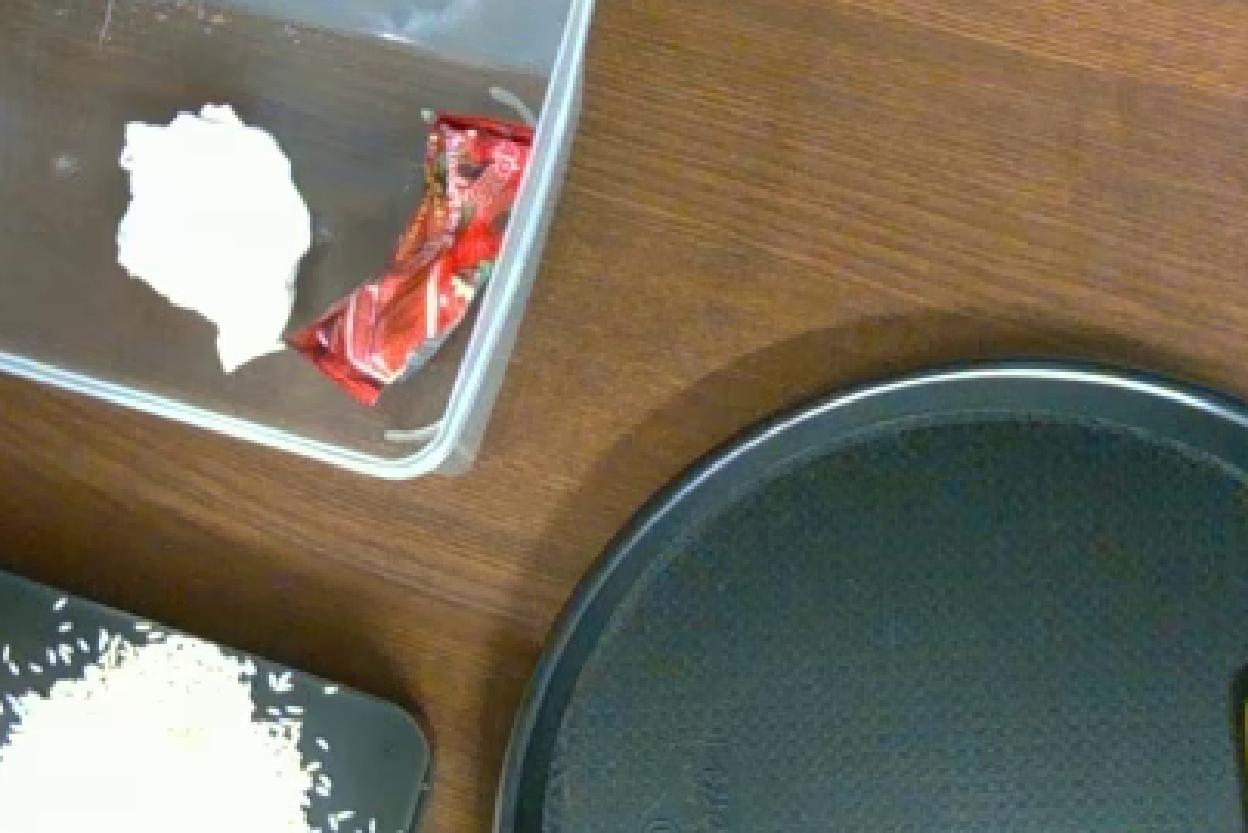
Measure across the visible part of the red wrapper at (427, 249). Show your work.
Physical span ≈ 11.7 cm
Endpoints: (340, 383), (512, 122)
Span in pixels = √((512 − 340)² + (383 − 122)²) = 313 px
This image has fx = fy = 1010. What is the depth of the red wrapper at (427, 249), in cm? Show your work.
Depth = focal length × physical span / span in pixels = 1010 × 11.7 / 313 = 37.8 cm
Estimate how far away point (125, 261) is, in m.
0.391
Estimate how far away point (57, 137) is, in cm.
42.9
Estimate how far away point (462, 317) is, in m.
0.399
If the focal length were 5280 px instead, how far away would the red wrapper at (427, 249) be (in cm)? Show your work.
Depth = focal length × physical span / span in pixels = 5280 × 11.7 / 313 = 197.4 cm
